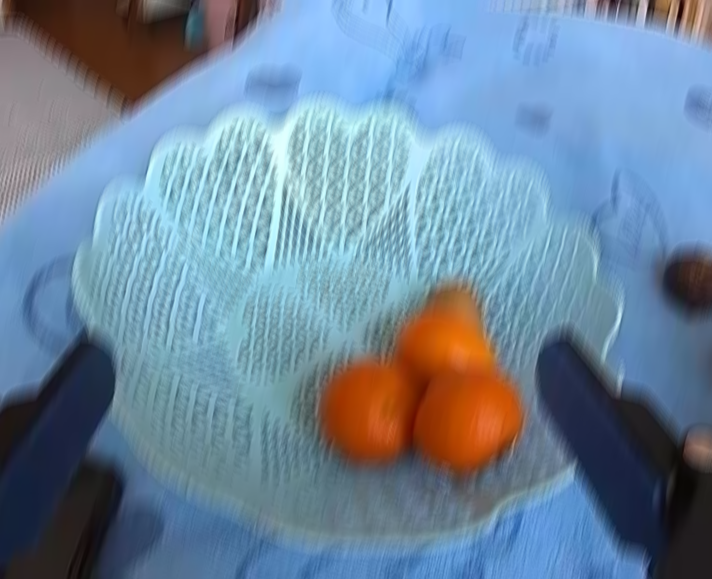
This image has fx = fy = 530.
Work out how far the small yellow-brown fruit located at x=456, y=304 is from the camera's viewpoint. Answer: 23.0 centimeters
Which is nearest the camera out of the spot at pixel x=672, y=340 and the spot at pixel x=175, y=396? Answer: the spot at pixel x=175, y=396
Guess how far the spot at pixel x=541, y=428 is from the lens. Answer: 18.4 centimeters
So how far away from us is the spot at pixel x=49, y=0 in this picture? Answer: 325.8 centimeters
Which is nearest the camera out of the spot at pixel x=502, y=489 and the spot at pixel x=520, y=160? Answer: the spot at pixel x=502, y=489
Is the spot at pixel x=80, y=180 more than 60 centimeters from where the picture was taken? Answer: no
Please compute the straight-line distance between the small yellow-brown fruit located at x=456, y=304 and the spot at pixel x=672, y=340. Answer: 12.7 centimeters
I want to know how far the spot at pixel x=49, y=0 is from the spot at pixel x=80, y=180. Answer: 441.6 centimeters
